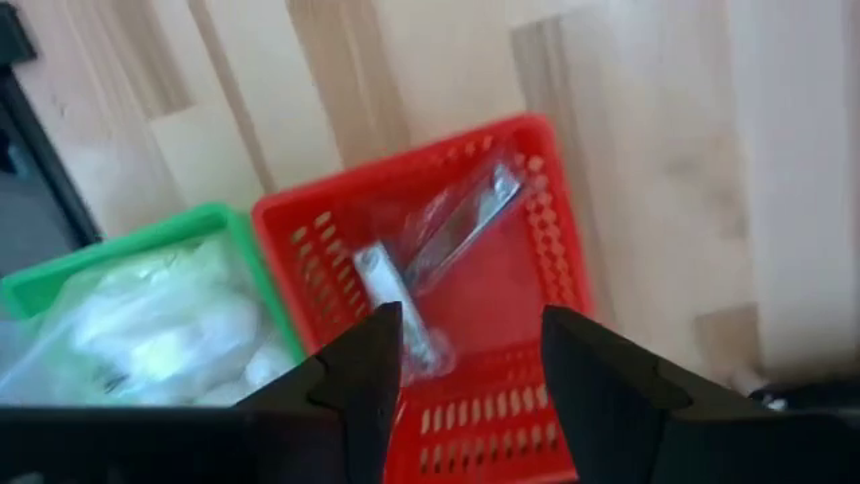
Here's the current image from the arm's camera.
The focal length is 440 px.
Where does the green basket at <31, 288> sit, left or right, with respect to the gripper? Left
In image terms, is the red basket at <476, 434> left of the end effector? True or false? False
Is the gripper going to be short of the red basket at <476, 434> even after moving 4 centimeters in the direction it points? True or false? True
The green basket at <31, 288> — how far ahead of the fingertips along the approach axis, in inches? 2.6 inches
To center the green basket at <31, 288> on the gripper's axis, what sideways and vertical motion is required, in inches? Left: 6.9 inches, down: 1.0 inches
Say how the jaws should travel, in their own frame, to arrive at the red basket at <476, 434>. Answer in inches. Right: 0.5 inches, down: 4.2 inches, forward: 2.8 inches
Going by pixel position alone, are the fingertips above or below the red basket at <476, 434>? Above
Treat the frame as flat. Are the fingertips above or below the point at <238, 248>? Below
